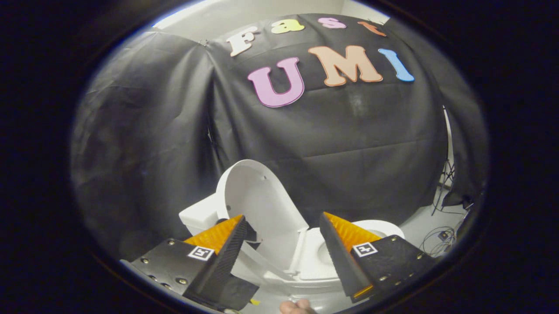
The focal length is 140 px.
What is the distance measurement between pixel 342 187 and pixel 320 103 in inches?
20.16

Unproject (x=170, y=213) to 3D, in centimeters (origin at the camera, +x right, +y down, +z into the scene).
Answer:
(-50.9, 26.5, 45.3)

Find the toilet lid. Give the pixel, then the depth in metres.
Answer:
(258, 205), 0.408 metres

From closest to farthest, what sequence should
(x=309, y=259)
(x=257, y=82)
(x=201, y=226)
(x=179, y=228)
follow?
(x=201, y=226)
(x=309, y=259)
(x=179, y=228)
(x=257, y=82)

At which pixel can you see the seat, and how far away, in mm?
(375, 227), 381 mm

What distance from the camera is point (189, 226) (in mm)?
224

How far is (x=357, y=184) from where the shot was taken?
0.672 metres

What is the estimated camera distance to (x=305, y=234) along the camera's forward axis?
0.524 meters

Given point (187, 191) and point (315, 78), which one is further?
point (315, 78)

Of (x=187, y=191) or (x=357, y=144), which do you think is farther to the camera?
(x=357, y=144)

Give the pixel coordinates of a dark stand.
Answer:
[445, 179]

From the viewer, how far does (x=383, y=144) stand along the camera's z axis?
0.590m

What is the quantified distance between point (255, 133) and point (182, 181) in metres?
0.481

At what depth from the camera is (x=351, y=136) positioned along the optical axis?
2.100 ft

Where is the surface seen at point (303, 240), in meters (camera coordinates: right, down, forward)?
(0.081, 0.353, 0.483)

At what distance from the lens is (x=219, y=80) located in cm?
70.6

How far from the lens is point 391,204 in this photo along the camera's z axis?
0.620m

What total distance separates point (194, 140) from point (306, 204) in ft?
2.340

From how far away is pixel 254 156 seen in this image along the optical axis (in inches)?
31.49

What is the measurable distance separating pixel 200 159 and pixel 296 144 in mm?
489
